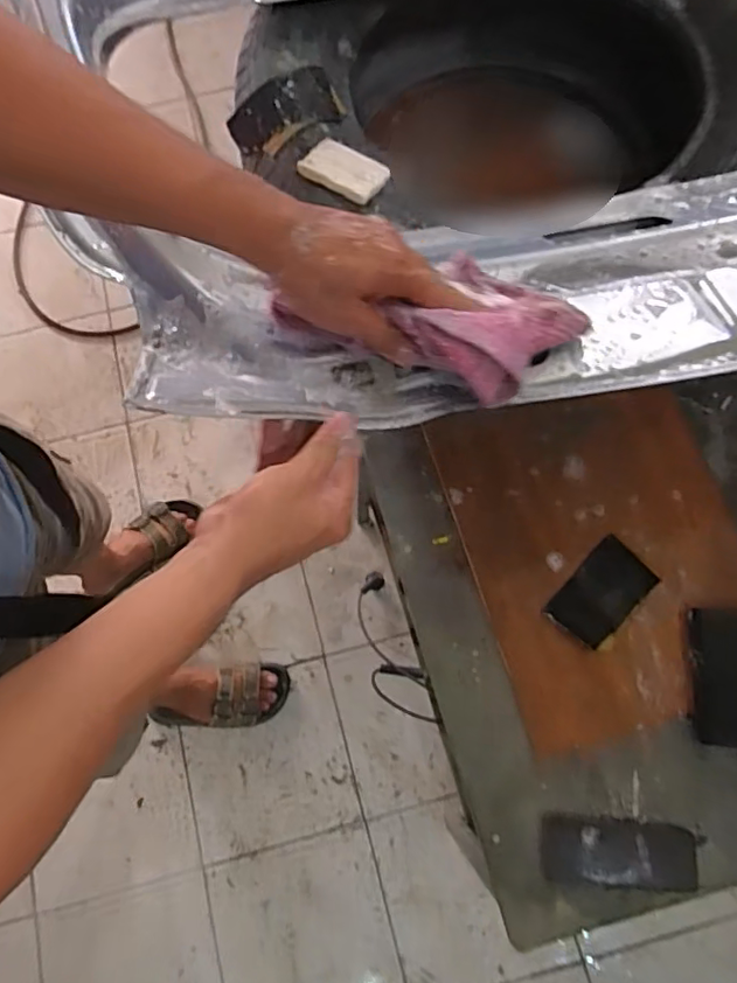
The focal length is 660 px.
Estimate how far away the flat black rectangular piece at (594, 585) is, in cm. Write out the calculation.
Edge pixels: (635, 553), (566, 632)
True size ≈ 11.1 cm
Size in pixels = √((635 - 566)² + (632 - 553)²) = 105 px
Depth = focal length × true size / size in pixels = 660 × 11.1 / 105 = 69.8 cm
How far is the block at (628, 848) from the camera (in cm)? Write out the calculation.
Edge pixels: (539, 848), (697, 859)
True size ≈ 15.0 cm
Size in pixels = √((697 - 539)² + (859 - 848)²) = 158 px
Depth = focal length × true size / size in pixels = 660 × 15.0 / 158 = 62.7 cm
